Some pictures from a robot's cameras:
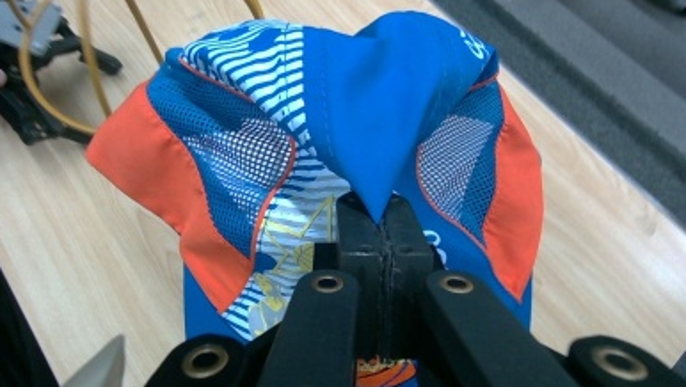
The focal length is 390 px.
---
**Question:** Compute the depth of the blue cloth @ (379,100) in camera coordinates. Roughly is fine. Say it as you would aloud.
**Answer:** Eleven centimetres

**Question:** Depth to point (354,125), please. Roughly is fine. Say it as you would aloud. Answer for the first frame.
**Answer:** Eleven centimetres

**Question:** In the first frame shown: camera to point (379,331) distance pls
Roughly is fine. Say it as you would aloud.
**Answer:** Eight centimetres

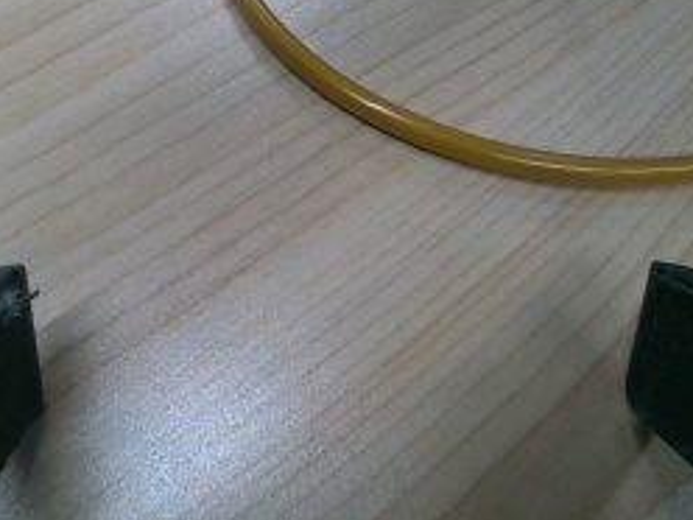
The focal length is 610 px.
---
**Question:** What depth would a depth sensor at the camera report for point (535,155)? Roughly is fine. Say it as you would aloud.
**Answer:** Twelve centimetres

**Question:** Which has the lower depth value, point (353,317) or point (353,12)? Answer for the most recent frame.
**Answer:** Point (353,317)

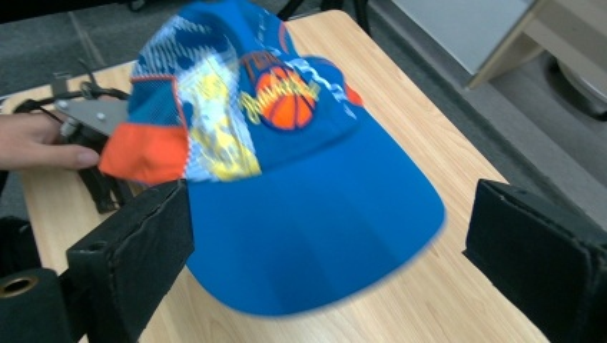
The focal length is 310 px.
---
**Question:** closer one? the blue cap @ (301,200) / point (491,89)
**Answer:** The blue cap @ (301,200)

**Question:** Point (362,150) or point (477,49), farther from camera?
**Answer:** Point (477,49)

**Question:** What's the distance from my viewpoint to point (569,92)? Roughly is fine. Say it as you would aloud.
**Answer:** One hundred fifty-seven centimetres

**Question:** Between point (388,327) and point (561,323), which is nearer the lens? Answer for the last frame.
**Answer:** Point (561,323)

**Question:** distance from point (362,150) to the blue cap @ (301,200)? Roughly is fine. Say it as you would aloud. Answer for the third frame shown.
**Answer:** Five centimetres

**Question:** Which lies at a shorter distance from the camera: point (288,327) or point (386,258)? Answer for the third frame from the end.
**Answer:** Point (288,327)

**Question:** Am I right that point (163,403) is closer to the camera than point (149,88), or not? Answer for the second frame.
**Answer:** Yes

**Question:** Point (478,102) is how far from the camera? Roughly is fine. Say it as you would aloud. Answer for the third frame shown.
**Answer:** One hundred forty-four centimetres

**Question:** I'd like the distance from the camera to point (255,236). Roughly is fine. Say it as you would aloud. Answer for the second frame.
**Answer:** Eleven centimetres

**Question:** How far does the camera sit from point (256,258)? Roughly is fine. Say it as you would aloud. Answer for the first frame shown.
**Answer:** Thirteen centimetres

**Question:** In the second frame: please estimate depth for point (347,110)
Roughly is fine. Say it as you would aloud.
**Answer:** Thirteen centimetres

